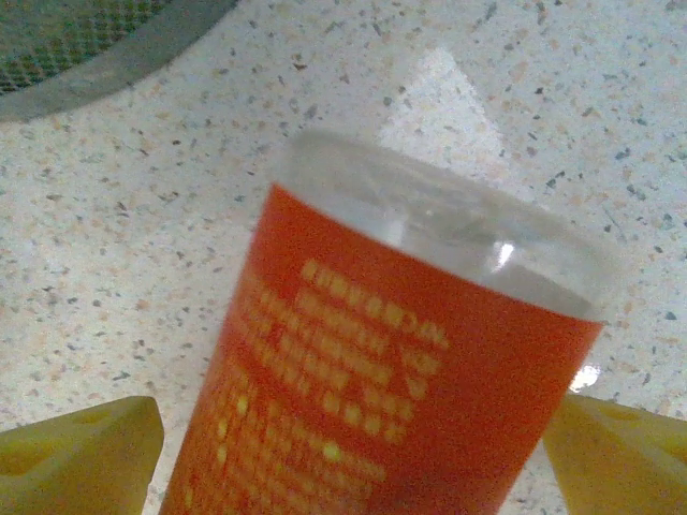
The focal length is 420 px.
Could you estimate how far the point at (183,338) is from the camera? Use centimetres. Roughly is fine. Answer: roughly 12 centimetres
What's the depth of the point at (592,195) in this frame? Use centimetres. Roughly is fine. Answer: roughly 11 centimetres
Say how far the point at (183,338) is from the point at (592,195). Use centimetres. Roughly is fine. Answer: roughly 12 centimetres
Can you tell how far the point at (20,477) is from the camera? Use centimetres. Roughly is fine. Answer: roughly 6 centimetres
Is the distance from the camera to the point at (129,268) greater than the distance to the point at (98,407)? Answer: yes
